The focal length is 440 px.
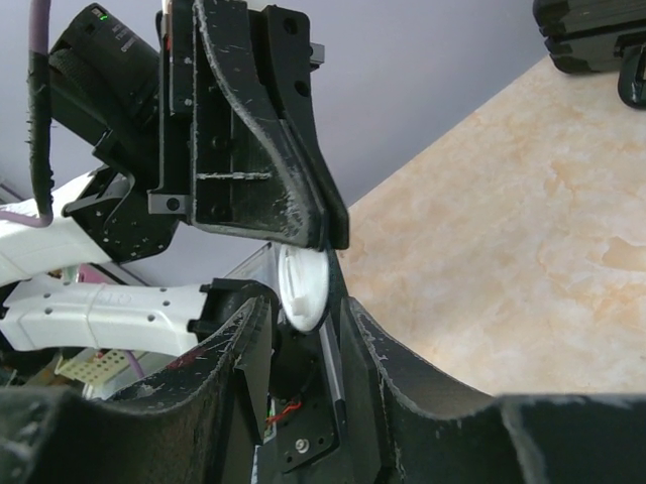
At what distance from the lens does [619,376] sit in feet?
0.99

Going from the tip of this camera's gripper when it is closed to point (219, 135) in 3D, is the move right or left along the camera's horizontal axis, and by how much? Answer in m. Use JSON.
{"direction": "left", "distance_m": 0.039}

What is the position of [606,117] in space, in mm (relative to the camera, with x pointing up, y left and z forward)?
(128, -292, 452)

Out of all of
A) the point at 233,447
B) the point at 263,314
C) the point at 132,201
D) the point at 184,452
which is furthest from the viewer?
the point at 132,201

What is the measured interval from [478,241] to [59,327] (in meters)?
0.43

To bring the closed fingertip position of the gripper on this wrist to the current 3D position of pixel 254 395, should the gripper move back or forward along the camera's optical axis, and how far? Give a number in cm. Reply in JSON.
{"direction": "back", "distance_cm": 4.4}

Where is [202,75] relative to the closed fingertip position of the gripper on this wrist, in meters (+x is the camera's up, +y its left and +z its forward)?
(0.093, 0.045, 0.037)

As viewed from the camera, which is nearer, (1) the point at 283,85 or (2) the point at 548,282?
(1) the point at 283,85

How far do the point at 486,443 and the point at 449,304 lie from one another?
1.365ft

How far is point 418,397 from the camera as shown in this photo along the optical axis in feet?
0.22

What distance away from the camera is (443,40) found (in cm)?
60.8

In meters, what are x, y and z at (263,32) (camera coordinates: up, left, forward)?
(0.091, 0.026, 0.189)

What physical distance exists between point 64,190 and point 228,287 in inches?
6.58

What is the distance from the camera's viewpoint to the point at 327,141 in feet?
2.18

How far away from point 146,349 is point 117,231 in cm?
16.5

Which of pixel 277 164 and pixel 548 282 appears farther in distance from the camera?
pixel 548 282

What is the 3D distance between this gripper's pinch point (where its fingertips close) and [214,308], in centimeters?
28.5

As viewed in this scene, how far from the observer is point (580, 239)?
38.5 cm

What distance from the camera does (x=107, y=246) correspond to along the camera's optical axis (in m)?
0.32

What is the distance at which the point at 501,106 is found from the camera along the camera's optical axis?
58.1 cm

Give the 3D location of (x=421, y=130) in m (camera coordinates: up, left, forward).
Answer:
(0.172, -0.151, 0.675)

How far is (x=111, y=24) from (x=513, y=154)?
42.8cm

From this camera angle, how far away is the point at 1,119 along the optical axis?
0.57 meters

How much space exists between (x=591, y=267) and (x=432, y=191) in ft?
0.77

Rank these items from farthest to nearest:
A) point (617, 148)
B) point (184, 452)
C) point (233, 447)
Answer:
point (617, 148)
point (233, 447)
point (184, 452)

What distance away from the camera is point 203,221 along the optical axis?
7.55 inches

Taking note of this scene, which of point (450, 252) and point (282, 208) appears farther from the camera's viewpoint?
point (450, 252)
